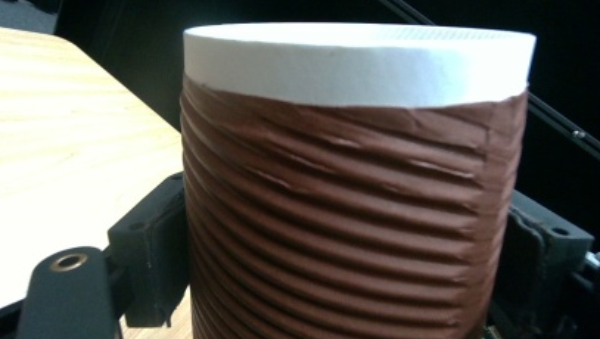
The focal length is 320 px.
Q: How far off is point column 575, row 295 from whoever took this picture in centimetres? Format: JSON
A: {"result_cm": 6.4}
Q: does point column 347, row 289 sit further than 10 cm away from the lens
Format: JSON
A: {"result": false}
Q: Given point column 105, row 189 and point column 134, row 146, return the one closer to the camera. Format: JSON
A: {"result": "point column 105, row 189"}
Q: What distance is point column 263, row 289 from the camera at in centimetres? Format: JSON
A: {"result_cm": 5.4}
